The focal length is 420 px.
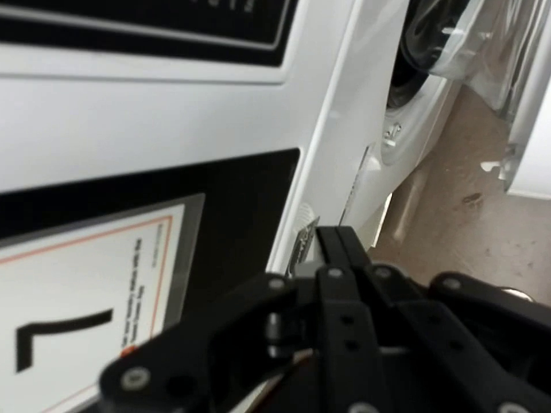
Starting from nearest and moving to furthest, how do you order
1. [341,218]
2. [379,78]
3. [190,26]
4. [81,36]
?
[81,36] < [190,26] < [379,78] < [341,218]

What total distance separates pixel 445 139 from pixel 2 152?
996mm

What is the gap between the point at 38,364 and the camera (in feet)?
0.407

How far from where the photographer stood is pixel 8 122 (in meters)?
0.090

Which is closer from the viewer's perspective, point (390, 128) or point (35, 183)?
point (35, 183)

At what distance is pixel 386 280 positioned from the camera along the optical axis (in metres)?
0.125

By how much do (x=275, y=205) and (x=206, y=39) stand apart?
92mm

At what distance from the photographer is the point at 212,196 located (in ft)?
0.515

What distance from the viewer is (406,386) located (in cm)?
8.7

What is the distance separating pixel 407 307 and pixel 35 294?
98mm

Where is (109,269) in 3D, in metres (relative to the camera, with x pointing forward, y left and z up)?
(0.131, 0.052, -0.020)

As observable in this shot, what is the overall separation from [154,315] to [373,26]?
171 mm

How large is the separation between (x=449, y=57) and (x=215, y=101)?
0.376 metres

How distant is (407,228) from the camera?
1.067m

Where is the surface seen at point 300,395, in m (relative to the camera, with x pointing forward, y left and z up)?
(0.084, -0.005, -0.038)

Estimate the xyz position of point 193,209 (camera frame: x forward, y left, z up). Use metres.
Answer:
(0.152, 0.030, -0.001)

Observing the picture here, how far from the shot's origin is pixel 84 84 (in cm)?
10.0

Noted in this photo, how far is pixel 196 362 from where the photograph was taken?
90mm

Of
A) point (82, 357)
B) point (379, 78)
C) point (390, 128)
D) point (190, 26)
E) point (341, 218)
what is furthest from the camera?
point (390, 128)

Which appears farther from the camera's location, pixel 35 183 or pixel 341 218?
pixel 341 218

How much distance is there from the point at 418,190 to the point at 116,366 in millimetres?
1015

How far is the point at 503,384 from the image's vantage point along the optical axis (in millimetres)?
77
